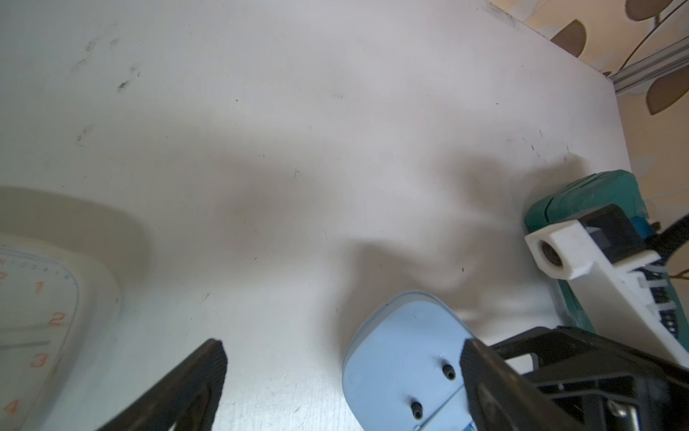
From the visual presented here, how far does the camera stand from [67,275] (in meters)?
0.116

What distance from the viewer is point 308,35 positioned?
0.751 feet

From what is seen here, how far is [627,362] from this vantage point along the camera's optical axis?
12.7cm

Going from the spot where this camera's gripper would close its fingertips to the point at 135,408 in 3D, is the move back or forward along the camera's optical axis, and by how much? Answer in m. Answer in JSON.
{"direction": "back", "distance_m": 0.033}

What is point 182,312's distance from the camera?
155 millimetres

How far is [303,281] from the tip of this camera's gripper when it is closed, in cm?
9.7

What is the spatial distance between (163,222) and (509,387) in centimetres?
19.5

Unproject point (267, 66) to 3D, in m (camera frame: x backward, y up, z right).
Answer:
(-0.207, 0.121, -0.066)

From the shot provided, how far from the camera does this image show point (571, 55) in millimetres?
451

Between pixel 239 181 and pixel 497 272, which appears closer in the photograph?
pixel 239 181

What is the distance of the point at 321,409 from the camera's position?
17.7 cm

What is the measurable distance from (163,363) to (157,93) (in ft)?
0.556

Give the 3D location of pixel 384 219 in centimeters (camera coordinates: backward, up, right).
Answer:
(-22.6, -0.4, 3.9)

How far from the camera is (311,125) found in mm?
214

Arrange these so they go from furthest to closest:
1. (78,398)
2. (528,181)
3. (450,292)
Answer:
(528,181) → (450,292) → (78,398)

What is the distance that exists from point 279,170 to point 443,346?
169 mm

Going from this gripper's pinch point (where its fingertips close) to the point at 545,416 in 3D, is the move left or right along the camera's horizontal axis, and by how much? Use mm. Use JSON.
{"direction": "right", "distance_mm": 50}

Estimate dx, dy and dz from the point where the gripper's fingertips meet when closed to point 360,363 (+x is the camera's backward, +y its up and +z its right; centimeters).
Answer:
(-6.0, -3.9, 1.1)

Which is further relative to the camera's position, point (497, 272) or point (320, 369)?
point (497, 272)

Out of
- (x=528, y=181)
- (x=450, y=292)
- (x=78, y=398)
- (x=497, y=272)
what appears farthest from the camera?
(x=528, y=181)

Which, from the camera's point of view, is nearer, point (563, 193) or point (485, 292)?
point (485, 292)

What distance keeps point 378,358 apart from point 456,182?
19.8 cm

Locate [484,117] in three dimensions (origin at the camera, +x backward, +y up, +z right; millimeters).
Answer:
(-313, 119, 184)

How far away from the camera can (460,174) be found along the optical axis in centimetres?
27.6

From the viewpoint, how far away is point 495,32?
358 mm

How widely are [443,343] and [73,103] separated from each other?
279 mm

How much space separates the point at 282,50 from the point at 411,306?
0.744ft
